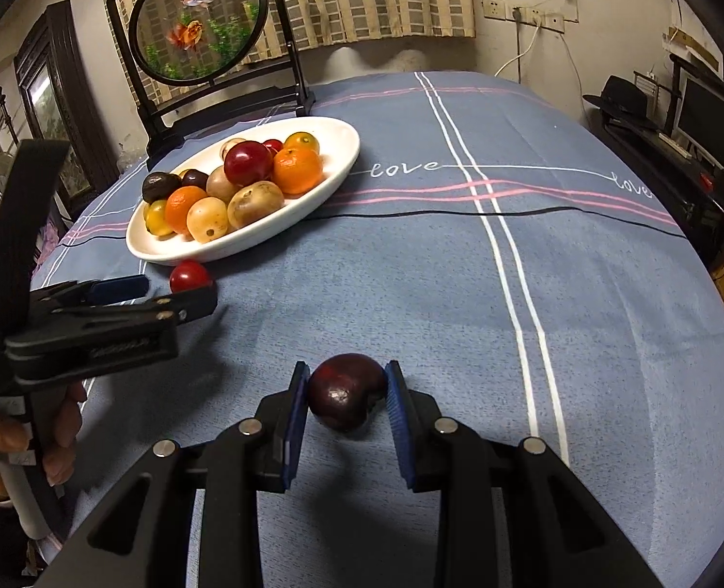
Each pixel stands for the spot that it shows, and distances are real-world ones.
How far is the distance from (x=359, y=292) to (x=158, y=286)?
0.175m

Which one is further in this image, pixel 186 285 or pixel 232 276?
pixel 232 276

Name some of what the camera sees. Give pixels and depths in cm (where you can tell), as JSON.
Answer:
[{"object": "blue cloth", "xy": [450, 294], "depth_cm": 16.2}, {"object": "dark red plum", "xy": [346, 391], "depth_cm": 10.3}, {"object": "stand", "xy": [198, 32]}]

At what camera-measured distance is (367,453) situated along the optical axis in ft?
0.382

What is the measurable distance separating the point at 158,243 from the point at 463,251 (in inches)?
10.70

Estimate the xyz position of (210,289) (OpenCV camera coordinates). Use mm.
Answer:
(-93, -3, 166)

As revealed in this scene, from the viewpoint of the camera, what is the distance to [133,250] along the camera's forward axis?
19.7cm

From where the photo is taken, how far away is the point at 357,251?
19.3 cm

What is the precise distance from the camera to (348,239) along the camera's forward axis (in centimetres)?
20.2

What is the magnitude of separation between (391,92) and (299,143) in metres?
0.288

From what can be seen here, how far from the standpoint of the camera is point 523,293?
0.155 meters

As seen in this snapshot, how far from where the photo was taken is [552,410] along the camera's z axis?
0.362 feet

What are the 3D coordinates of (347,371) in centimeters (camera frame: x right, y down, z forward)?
(-0.5, 2.8, 10.7)

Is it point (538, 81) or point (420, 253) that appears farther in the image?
point (538, 81)

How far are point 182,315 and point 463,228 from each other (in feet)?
0.595

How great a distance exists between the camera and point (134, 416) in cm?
13.7

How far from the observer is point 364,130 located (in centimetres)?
33.1

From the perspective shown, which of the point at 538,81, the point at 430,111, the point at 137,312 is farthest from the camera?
the point at 538,81
